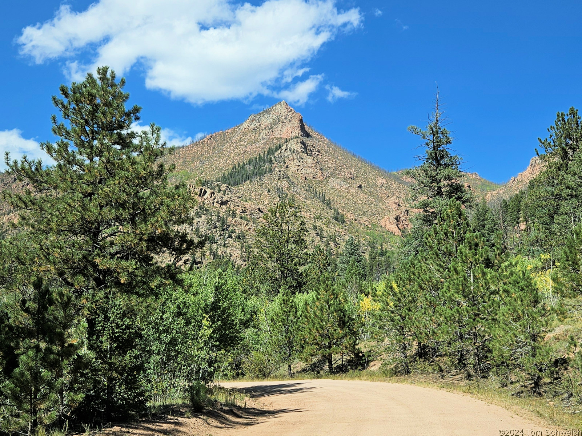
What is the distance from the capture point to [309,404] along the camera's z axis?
42.0 ft

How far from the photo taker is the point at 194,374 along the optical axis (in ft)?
40.5

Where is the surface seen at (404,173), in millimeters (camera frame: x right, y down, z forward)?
(8240, -3199, 27359)

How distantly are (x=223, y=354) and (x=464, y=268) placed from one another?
1113cm

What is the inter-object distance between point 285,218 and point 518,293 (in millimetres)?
21017

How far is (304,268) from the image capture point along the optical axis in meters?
32.9

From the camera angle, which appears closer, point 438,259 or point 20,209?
point 20,209

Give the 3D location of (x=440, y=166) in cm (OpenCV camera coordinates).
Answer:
(1017, -353, 2577)

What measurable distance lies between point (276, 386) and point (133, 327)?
12157 mm

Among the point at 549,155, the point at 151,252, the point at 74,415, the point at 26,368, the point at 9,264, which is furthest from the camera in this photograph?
the point at 549,155

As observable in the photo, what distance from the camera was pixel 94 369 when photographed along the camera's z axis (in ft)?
24.6

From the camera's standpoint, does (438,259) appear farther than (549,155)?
No

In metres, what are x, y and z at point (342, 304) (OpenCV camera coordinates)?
(3.28, 5.55, 24.19)

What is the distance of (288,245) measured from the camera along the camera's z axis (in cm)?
3158

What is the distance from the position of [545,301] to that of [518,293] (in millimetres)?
2653

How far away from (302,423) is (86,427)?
5193 mm

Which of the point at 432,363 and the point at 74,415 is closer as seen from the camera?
the point at 74,415

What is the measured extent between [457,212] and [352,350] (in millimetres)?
10918

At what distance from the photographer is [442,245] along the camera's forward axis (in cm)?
1962

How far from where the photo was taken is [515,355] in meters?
13.2

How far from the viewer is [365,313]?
37.6 m

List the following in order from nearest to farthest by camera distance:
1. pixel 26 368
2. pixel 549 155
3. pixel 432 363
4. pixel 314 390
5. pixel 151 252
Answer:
pixel 26 368 < pixel 151 252 < pixel 314 390 < pixel 432 363 < pixel 549 155

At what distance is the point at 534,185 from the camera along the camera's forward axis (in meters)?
30.2
